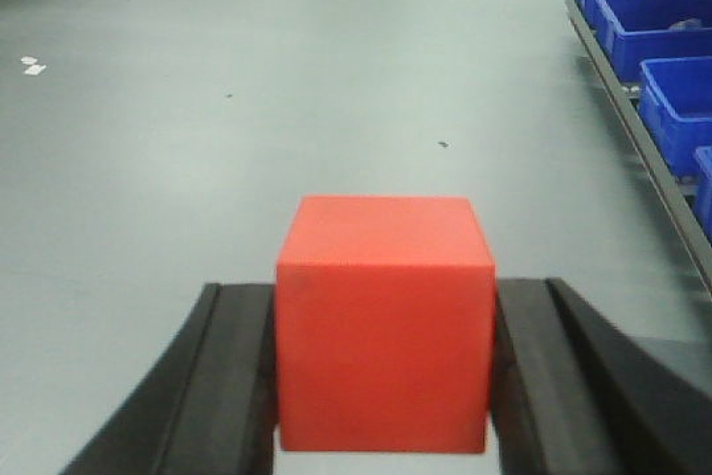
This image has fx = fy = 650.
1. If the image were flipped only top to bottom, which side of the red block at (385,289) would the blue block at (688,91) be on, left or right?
right
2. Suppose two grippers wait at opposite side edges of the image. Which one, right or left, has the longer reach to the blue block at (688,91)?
left
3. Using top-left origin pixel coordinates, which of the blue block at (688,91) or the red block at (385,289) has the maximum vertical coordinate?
the red block
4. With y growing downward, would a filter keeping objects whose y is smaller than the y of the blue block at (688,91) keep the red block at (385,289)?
no
